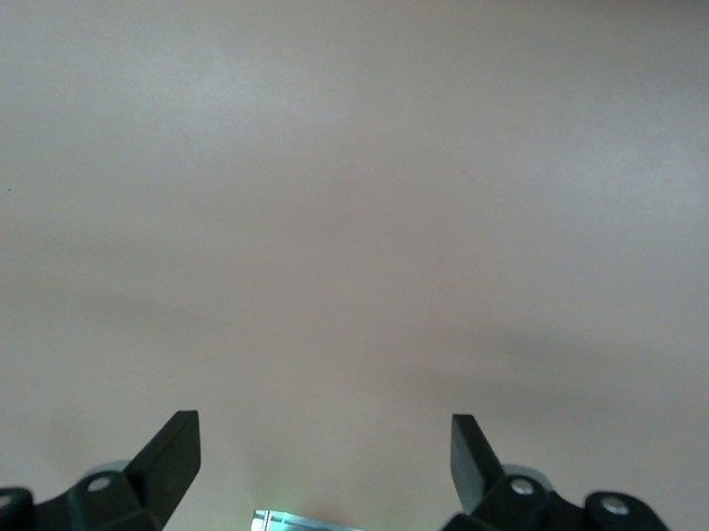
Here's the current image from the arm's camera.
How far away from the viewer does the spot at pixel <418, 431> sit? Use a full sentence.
The spot at pixel <418, 431> appears at a camera distance of 62.2 cm.
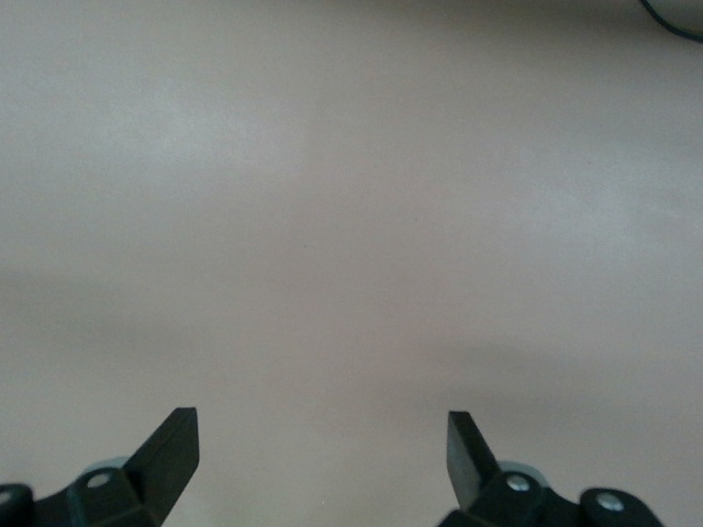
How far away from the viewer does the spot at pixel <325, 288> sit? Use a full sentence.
The spot at pixel <325, 288> appears at a camera distance of 58.9 cm.
